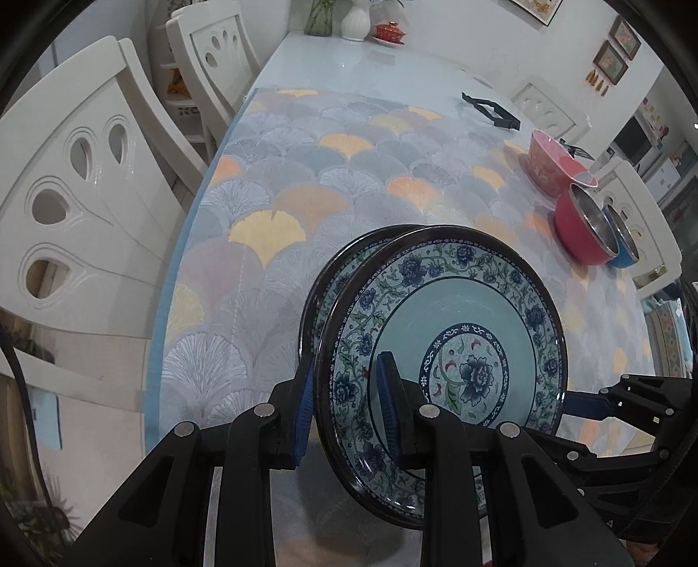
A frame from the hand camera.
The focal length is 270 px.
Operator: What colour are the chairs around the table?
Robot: The chairs are white.
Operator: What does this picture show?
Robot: A black gripper is working at a dining table with a patterned cloth, floral plates and some bowls, with white chairs around it.
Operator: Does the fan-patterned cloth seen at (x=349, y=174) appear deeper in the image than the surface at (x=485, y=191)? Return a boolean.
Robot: false
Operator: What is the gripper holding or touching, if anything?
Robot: A floral plate
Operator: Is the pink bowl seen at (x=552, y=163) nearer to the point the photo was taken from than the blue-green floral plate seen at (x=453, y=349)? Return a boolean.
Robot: false
